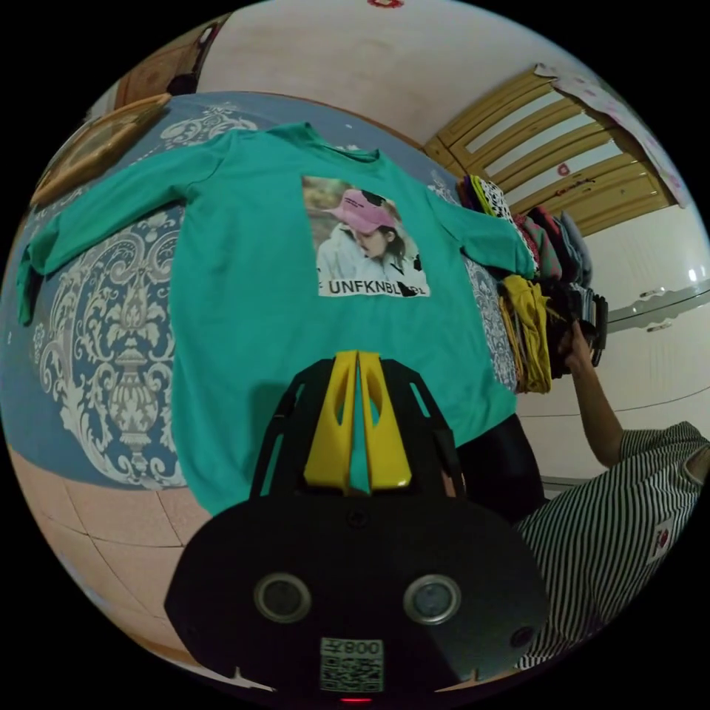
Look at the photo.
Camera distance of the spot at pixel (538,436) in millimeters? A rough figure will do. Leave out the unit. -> 1481
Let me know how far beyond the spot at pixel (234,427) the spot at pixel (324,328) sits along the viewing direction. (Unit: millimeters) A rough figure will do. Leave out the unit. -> 93
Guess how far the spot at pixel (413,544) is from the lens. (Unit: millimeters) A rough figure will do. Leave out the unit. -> 40
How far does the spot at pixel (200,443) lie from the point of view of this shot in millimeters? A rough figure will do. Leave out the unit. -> 206
